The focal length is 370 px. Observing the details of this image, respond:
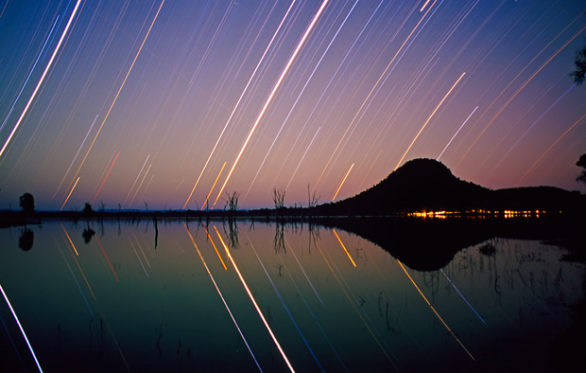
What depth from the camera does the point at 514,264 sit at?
627 inches

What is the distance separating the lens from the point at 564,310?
346 inches

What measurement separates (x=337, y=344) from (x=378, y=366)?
4.06ft

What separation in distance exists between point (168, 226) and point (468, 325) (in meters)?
60.5

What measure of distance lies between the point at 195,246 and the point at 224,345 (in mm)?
20806

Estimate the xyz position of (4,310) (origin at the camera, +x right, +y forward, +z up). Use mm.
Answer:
(-8034, 10258, -3458)

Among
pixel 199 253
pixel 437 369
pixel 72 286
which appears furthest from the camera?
pixel 199 253

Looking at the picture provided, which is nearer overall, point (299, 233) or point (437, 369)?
point (437, 369)

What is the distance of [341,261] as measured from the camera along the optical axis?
1877 cm

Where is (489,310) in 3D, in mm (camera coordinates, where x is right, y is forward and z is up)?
(5037, 9469, -3168)

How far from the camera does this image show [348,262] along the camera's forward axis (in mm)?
18344

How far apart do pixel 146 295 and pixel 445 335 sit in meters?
9.10

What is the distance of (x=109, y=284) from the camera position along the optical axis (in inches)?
559

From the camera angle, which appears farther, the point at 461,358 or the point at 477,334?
the point at 477,334

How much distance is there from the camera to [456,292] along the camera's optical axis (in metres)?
11.6

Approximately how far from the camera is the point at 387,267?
16.6 m

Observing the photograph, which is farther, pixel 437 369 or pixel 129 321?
pixel 129 321

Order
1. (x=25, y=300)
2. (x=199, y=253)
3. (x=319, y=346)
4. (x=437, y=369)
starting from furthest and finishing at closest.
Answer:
(x=199, y=253) > (x=25, y=300) > (x=319, y=346) > (x=437, y=369)

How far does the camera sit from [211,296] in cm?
1193

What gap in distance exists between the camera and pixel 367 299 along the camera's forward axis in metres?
11.2

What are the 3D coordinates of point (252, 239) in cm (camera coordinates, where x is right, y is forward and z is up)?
(-376, 3447, -490)

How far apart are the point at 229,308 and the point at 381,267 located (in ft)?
27.6

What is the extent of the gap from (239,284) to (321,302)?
4028 mm
